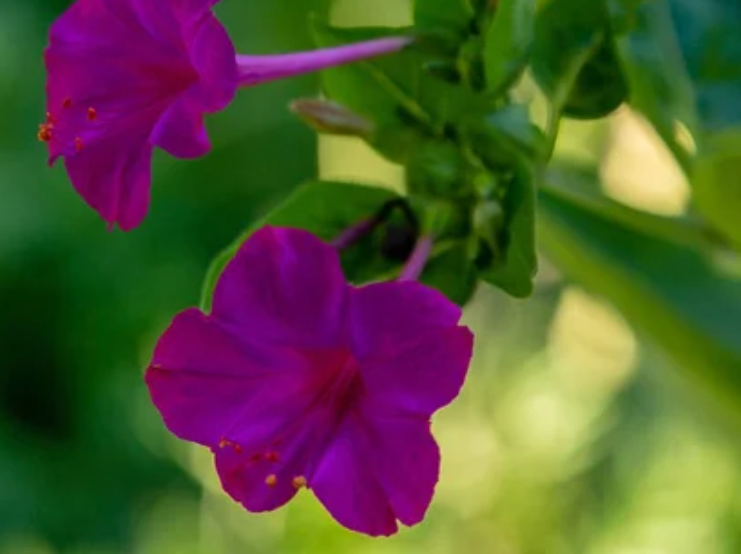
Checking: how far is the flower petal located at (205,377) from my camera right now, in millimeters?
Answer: 171
